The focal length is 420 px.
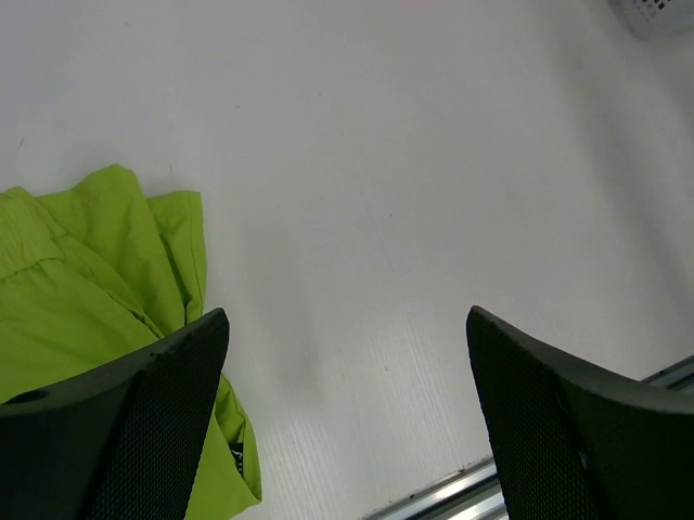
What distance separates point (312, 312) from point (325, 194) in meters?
0.11

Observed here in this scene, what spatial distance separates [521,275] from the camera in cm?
41.4

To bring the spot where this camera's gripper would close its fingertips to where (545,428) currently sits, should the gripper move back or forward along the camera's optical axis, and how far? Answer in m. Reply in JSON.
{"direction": "back", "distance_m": 0.063}

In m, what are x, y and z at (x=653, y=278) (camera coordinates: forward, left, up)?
(0.457, -0.340, -0.019)

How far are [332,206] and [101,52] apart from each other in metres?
0.24

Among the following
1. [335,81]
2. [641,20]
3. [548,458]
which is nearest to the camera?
[548,458]

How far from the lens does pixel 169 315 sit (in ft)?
0.98

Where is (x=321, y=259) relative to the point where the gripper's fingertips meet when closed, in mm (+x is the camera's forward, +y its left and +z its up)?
(217, 22, 20)

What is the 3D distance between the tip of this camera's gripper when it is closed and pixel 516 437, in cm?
6.9

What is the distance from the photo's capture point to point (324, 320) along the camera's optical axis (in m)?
0.35

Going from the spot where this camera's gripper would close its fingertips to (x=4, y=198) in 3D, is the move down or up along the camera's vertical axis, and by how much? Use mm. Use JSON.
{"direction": "up", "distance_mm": 60}

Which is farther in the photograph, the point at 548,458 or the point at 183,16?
the point at 183,16

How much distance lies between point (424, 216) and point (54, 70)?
13.64 inches

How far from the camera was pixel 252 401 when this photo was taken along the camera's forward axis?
322 mm

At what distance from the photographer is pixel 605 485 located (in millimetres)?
67

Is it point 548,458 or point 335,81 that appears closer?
point 548,458

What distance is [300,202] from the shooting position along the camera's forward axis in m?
0.37

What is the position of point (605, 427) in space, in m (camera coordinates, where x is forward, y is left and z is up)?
(0.066, -0.041, -0.026)

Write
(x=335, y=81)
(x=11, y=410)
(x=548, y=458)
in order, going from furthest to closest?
(x=335, y=81) → (x=548, y=458) → (x=11, y=410)

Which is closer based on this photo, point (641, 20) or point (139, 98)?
point (139, 98)

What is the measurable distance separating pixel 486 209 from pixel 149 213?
311 mm

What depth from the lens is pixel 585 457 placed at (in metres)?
0.07

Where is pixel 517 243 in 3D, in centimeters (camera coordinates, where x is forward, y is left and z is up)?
(42.2, -17.2, 1.9)

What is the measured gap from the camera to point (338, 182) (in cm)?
38.8

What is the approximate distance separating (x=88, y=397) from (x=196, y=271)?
26.0 cm

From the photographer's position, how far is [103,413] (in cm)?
7.3

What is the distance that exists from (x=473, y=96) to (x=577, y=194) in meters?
0.16
